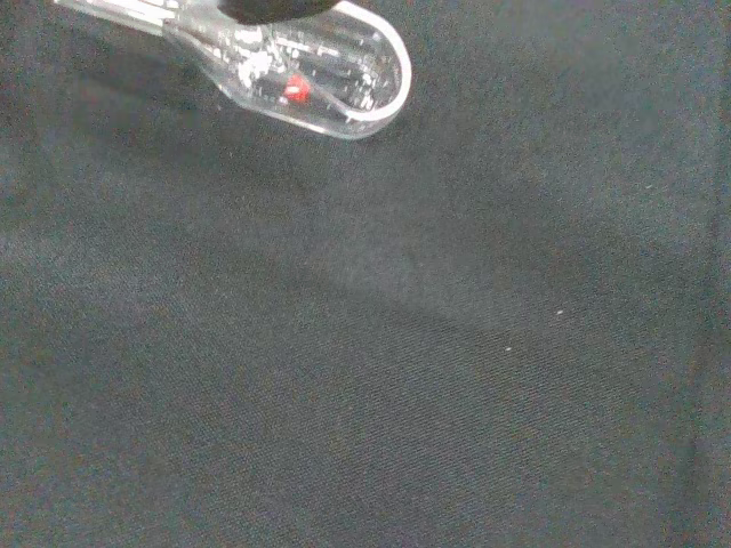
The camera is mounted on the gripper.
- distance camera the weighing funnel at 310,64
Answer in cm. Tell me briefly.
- The weighing funnel at 310,64 sits 20.8 centimeters from the camera.
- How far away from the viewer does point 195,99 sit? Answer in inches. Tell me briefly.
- Point 195,99 sits 8.3 inches from the camera.
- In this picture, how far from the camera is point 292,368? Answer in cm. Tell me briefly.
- The distance between the lens and point 292,368 is 18.8 centimeters.
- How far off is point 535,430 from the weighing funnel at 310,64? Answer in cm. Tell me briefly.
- A straight line from the weighing funnel at 310,64 to point 535,430 would be 12.4 centimeters long.
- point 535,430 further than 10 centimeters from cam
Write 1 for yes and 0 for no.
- 1
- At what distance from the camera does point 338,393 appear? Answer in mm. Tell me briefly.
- From where the picture was taken, point 338,393 is about 188 millimeters away.
